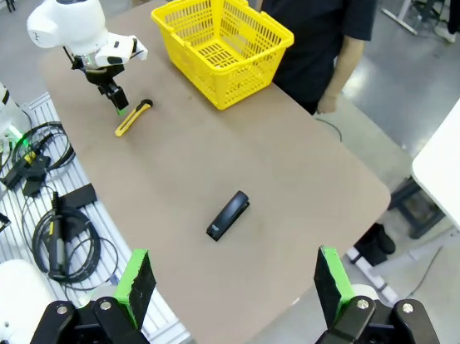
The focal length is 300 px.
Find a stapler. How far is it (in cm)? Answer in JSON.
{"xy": [227, 214], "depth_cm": 62.9}
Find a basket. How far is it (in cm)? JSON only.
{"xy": [247, 81], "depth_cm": 77.4}
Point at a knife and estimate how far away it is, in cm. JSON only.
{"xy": [131, 118], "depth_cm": 80.1}
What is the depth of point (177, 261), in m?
0.624
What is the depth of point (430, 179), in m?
0.760
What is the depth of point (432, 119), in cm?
211.6
